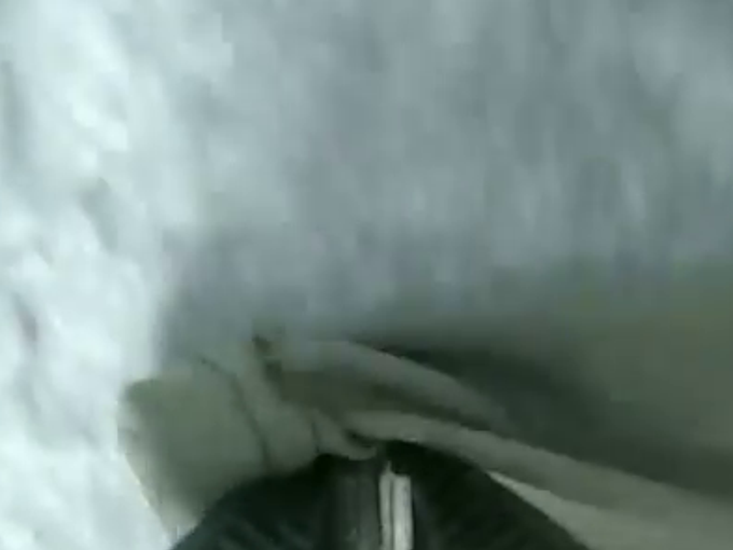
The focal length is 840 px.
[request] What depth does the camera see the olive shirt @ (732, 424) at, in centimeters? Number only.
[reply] 12
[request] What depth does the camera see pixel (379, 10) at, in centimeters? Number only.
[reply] 11
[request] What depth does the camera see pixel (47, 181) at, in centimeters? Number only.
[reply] 12
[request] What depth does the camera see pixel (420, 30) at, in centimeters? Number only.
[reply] 11
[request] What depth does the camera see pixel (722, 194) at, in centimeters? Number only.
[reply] 11
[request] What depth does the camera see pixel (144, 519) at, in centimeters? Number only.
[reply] 13
